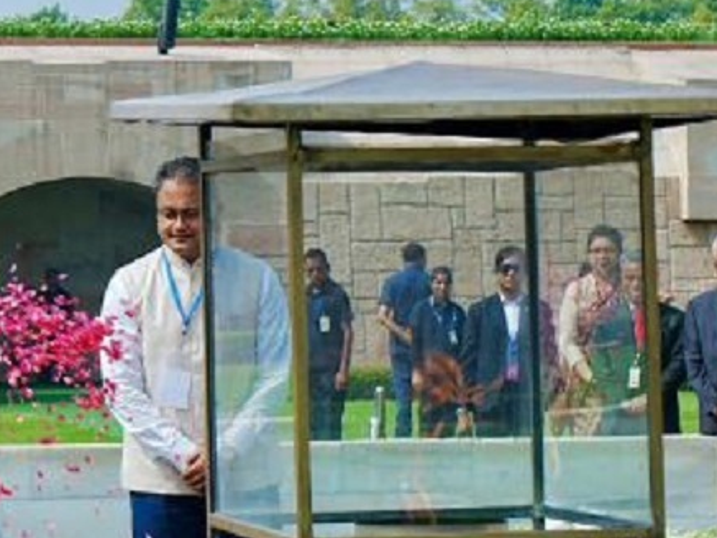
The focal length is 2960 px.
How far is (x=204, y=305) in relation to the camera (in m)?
5.91

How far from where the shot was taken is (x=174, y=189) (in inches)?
304

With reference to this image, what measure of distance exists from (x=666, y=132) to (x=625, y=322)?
951 inches

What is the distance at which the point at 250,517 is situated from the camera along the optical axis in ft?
18.7

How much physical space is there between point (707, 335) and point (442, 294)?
8.29 metres

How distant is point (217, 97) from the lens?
17.6 feet

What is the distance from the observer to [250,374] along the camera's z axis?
5.73m

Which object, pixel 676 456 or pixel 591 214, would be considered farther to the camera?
pixel 676 456

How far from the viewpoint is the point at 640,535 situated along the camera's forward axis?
546 cm

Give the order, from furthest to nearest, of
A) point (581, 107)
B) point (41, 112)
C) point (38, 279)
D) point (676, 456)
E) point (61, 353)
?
point (38, 279) > point (41, 112) > point (676, 456) > point (61, 353) > point (581, 107)

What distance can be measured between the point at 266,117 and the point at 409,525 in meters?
0.89

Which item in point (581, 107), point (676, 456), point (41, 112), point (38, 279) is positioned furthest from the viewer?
point (38, 279)

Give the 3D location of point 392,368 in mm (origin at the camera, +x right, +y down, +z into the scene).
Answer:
(64, 185, 5536)

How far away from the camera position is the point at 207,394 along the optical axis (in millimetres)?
5851

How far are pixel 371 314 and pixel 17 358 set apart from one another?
9.96 feet

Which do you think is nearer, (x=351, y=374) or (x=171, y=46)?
(x=351, y=374)

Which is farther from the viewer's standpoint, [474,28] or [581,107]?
[474,28]

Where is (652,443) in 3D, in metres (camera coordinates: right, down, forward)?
(0.54, 0.32, 5.46)

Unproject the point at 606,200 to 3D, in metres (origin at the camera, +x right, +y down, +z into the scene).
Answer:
(0.46, -0.13, 5.58)

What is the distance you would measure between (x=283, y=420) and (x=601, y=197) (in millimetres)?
729

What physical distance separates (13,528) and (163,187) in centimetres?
335

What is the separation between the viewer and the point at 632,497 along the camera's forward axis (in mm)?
5541

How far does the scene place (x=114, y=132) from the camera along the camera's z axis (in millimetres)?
28232
